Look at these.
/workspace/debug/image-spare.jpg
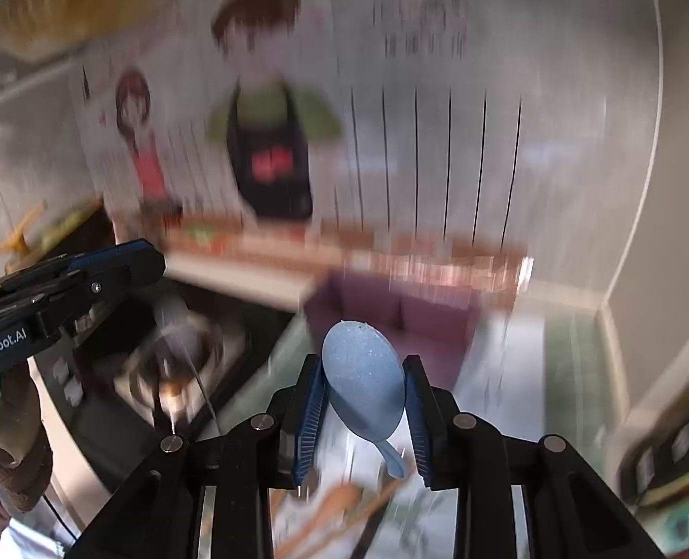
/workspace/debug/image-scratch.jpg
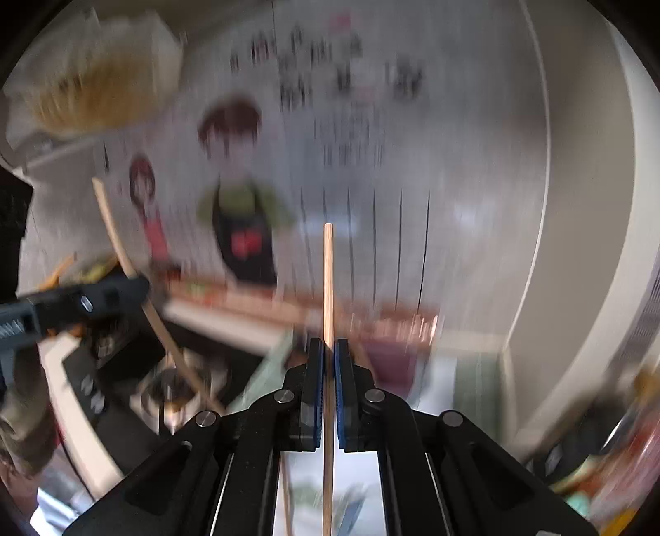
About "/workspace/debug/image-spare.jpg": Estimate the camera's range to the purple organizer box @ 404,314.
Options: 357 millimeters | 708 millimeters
357 millimeters
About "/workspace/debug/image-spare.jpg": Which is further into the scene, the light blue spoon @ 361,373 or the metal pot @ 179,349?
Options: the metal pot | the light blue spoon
the metal pot
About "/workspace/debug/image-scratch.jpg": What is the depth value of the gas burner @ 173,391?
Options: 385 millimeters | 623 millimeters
385 millimeters
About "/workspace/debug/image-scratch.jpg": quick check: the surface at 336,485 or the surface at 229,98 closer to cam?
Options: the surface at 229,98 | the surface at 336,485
the surface at 336,485
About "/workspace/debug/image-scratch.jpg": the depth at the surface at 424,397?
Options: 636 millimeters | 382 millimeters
382 millimeters
